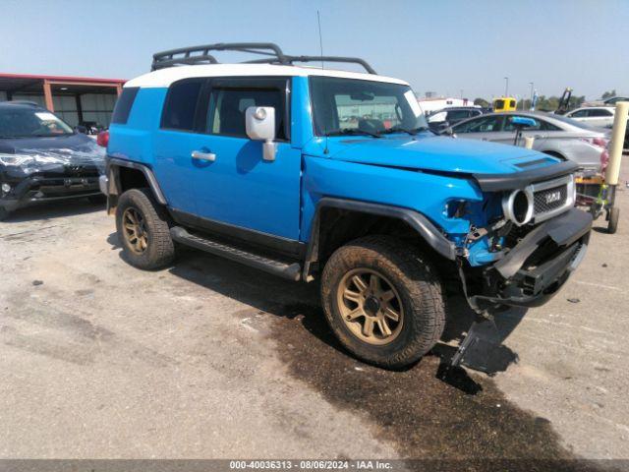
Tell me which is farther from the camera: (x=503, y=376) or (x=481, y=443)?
(x=503, y=376)

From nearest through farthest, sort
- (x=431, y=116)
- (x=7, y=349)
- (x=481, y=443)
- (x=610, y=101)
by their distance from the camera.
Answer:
1. (x=481, y=443)
2. (x=7, y=349)
3. (x=431, y=116)
4. (x=610, y=101)

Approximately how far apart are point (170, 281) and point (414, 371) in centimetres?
286

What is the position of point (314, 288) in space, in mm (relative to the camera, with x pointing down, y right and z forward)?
(535, 5, 4832)

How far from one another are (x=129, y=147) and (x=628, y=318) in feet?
16.7

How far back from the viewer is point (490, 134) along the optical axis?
32.0ft

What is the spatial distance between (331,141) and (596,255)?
4.08 m

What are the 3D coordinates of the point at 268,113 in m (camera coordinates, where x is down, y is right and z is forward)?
(-0.88, -0.33, 3.41)

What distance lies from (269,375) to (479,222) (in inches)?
68.5

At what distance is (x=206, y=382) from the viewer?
3.23m

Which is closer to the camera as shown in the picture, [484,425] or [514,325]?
[484,425]

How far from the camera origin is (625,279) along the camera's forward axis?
4934 mm

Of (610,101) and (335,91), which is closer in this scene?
(335,91)

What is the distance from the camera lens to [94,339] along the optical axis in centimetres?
380

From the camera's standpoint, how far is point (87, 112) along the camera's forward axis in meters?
29.1

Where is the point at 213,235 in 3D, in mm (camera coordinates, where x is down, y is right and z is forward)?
(-5, -976, 4602)

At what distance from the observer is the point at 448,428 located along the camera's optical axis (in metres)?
2.75

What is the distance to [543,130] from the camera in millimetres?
9242

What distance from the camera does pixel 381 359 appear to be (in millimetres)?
3299

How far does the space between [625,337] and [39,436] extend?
416 centimetres

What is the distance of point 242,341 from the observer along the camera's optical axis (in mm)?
3773

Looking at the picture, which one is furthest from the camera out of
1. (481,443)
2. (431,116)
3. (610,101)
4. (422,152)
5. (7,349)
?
(610,101)

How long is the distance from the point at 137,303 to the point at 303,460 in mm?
2630
